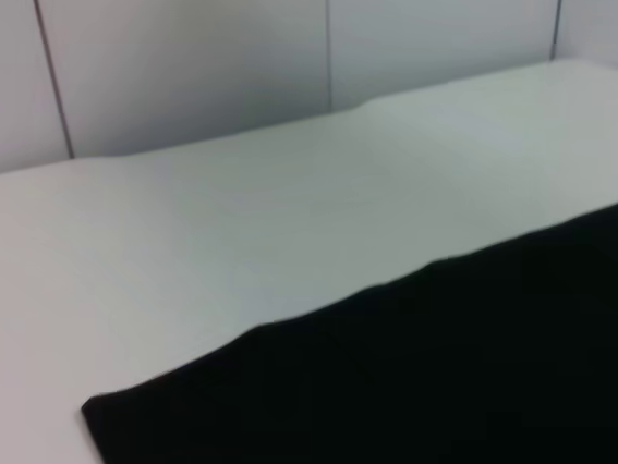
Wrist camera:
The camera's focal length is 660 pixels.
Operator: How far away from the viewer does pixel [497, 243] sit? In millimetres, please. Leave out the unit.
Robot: 538
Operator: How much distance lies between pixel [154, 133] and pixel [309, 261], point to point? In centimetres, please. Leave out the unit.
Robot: 33.6
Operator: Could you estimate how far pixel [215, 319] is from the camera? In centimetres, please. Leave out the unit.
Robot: 46.0
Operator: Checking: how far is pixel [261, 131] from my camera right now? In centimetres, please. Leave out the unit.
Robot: 79.9
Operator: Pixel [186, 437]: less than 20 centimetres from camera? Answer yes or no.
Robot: no
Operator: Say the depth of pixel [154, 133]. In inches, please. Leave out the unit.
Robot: 30.4
